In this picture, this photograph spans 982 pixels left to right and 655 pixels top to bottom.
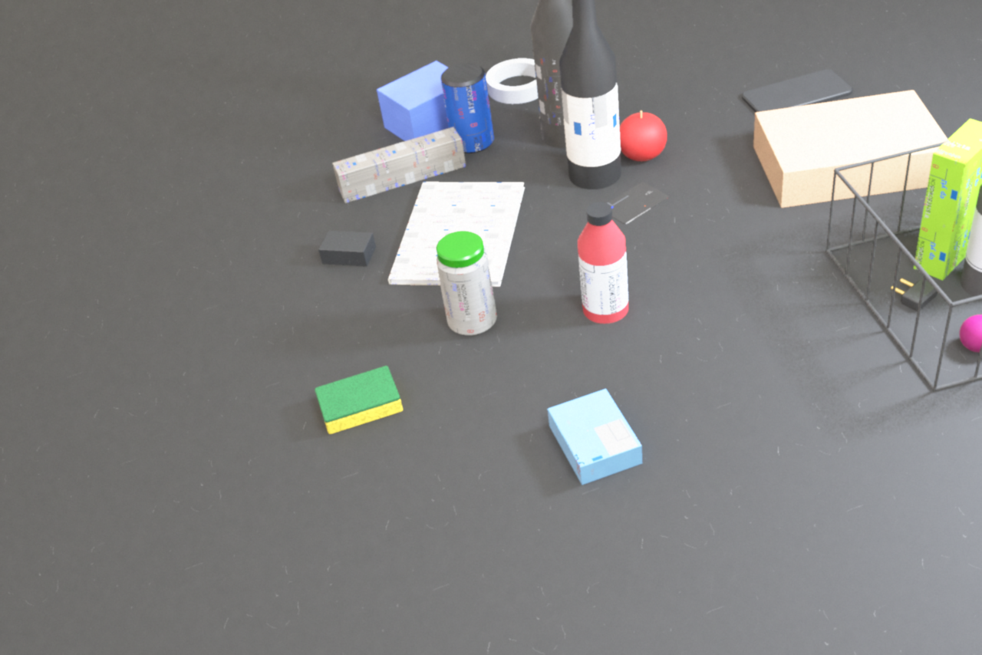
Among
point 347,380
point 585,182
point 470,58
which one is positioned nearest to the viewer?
point 347,380

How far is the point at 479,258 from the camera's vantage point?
137.0 cm

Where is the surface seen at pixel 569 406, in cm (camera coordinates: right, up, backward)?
(8.8, -8.9, -128.8)

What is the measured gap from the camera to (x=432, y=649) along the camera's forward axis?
1112 mm

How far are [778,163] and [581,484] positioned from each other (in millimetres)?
570

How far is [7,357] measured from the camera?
1515mm

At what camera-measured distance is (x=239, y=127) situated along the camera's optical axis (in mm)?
1883

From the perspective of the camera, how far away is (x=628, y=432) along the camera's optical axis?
4.098 feet

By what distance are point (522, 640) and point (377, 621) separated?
0.149m

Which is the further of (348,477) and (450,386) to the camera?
(450,386)

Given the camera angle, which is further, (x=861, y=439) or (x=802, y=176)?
(x=802, y=176)

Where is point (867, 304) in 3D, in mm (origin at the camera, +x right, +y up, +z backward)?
(457, 28, -1393)

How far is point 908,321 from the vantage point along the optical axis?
1368 millimetres

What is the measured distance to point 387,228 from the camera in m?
1.629

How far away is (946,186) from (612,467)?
51.6 cm

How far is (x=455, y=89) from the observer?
1.669 m

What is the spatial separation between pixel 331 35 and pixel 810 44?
2.768 feet
